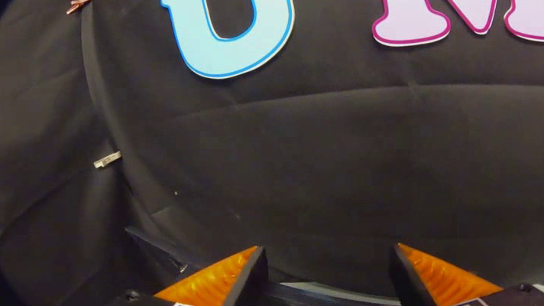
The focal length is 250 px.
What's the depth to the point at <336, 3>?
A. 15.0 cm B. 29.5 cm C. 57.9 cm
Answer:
B
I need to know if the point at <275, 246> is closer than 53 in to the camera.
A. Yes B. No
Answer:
A
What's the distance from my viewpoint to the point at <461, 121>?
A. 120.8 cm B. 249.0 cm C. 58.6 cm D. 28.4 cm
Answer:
D
